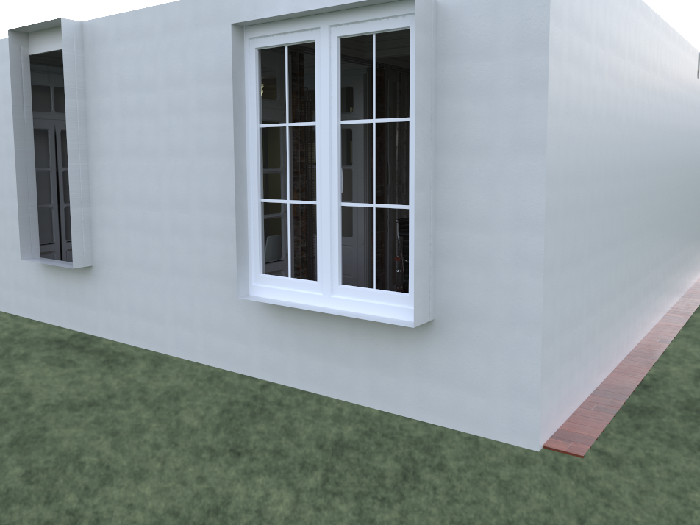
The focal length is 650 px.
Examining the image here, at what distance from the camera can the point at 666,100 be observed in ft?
21.0

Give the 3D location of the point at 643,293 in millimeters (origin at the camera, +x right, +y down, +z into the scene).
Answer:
(2740, 283, 6115)

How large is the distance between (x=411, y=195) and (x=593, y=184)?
1.37 metres

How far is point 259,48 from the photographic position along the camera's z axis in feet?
15.1

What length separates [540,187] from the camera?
3.69 m

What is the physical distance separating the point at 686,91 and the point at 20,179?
288 inches

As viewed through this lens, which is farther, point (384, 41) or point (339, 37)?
point (384, 41)

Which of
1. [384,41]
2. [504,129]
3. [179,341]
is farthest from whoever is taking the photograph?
[384,41]

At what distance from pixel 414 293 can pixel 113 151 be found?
3.44 meters

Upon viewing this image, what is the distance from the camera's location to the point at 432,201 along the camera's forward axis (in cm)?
406

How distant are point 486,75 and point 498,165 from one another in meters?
0.53

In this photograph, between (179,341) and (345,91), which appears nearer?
(179,341)

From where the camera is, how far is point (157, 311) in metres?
5.84

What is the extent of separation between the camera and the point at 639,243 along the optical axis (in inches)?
229

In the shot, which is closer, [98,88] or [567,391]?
[567,391]

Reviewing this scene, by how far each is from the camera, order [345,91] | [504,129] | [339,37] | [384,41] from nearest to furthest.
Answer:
[504,129]
[339,37]
[384,41]
[345,91]

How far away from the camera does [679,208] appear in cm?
747

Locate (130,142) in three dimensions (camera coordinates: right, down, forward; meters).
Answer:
(-1.96, -1.07, 5.76)

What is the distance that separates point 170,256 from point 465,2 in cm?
327

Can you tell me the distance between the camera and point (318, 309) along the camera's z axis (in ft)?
14.7

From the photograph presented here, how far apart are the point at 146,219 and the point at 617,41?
4112 millimetres

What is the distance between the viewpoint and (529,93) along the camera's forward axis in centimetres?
364

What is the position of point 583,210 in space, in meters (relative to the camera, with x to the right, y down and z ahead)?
(1.55, -0.34, 4.32)
